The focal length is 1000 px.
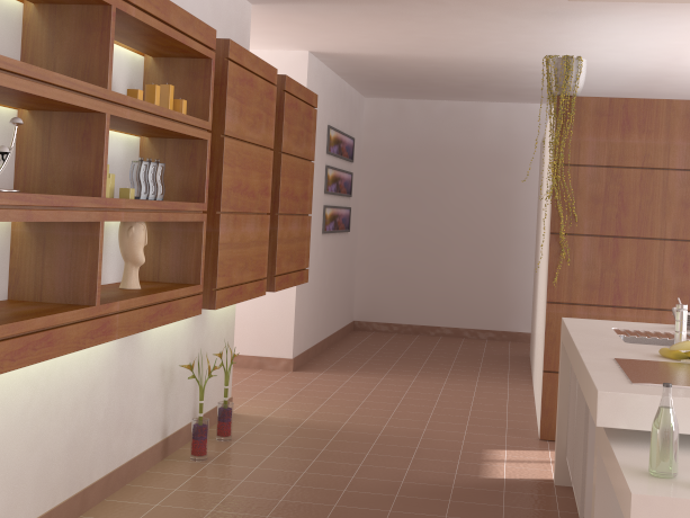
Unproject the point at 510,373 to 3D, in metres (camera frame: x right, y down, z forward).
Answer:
(1.37, 0.94, 8.30)

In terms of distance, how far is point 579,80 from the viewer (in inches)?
224

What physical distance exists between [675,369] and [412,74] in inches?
229

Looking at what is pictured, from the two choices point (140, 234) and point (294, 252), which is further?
point (294, 252)

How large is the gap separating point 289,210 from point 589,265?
1753mm

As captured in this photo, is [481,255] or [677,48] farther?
[481,255]

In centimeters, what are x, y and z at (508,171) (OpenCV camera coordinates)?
(172, -92, 1044)

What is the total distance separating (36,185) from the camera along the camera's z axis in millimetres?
3172

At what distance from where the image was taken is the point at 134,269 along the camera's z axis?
3806 millimetres

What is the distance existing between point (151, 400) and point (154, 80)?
5.04 ft

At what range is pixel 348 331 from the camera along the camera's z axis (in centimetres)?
1040

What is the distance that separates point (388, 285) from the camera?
10.7 m

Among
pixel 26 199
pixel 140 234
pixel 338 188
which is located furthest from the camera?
pixel 338 188

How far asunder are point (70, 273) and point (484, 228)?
7719mm

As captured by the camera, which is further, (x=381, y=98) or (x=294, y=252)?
(x=381, y=98)

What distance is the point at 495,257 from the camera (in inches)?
413

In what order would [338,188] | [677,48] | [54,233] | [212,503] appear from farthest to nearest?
[338,188] > [677,48] > [212,503] > [54,233]

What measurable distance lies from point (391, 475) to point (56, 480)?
5.57ft

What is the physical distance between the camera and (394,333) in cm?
1061

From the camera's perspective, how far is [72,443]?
3935 millimetres

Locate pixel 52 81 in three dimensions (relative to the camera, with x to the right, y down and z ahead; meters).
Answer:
(-0.81, -0.49, 2.75)

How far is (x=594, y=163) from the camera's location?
18.7ft

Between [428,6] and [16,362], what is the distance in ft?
12.6
